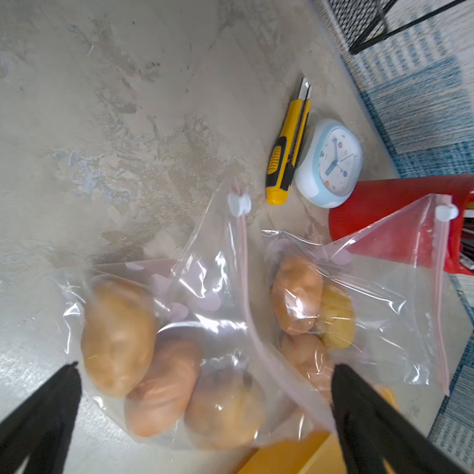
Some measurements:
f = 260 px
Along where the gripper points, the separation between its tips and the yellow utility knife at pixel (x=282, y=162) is 10.7 inches.
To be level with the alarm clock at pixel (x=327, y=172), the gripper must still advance 11.3 inches.
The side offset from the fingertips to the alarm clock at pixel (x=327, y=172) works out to 6.4 inches right.
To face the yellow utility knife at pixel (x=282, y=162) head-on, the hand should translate 3.8 inches right and 0.4 inches up.
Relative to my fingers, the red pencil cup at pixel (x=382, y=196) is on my right.
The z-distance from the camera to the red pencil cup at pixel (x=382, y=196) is 13.6 inches.
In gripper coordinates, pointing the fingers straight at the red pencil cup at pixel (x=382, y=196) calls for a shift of 9.1 inches right and 1.2 inches down.
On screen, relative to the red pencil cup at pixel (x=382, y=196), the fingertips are lower.
